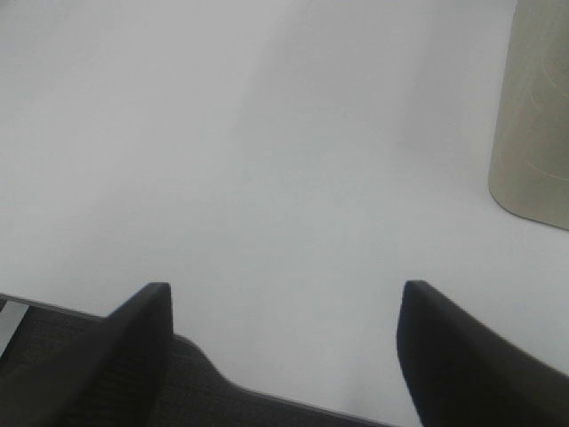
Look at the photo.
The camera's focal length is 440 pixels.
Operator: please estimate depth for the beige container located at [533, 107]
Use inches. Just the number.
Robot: 11.6
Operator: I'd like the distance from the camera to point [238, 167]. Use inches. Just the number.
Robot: 16.4
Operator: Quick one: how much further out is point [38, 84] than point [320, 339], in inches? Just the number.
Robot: 5.9
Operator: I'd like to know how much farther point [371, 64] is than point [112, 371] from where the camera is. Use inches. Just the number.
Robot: 16.2
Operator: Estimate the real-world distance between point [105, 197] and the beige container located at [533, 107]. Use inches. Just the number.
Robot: 13.6
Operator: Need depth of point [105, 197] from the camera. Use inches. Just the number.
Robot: 15.7
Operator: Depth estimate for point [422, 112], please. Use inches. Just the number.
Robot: 17.8
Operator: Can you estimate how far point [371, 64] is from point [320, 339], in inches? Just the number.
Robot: 12.1
